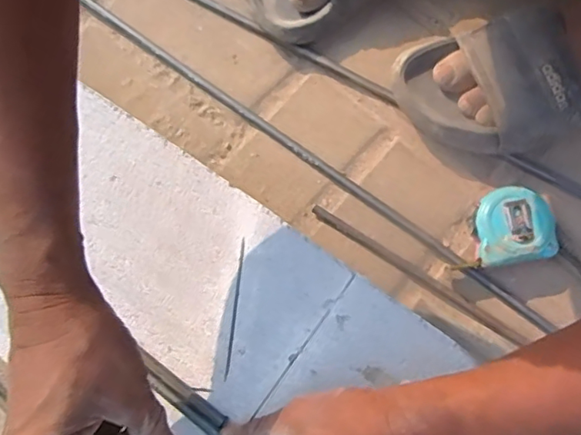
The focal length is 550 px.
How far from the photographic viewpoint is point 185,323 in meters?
0.407

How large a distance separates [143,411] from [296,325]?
0.427 feet

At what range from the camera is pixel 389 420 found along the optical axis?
1.036ft

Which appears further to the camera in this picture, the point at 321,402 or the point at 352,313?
the point at 352,313

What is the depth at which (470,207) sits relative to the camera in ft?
1.589

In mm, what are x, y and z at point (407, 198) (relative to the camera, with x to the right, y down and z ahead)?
(106, -17, 489)

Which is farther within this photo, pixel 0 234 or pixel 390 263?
pixel 390 263

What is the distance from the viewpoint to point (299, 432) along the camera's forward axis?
0.331 m

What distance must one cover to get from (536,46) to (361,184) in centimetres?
18.7

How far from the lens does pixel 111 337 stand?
0.969ft

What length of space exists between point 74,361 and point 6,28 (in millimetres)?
167

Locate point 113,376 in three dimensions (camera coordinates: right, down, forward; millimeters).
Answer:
(-92, 83, 290)

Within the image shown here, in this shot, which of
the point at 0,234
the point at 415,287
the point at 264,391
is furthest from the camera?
the point at 415,287

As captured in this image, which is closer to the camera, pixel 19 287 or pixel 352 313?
pixel 19 287

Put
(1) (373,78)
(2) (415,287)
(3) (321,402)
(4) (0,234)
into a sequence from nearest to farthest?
(4) (0,234) < (3) (321,402) < (2) (415,287) < (1) (373,78)

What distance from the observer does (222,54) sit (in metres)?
0.542

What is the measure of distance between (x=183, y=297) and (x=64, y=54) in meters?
0.190

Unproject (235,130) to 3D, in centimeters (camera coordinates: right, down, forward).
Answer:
(-5.3, -8.4, 52.6)

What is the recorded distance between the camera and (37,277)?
283 millimetres

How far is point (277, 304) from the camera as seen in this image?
0.406 m

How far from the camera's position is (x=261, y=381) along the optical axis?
39.0cm

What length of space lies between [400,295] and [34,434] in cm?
30.3

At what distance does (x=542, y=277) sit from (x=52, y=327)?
14.97 inches
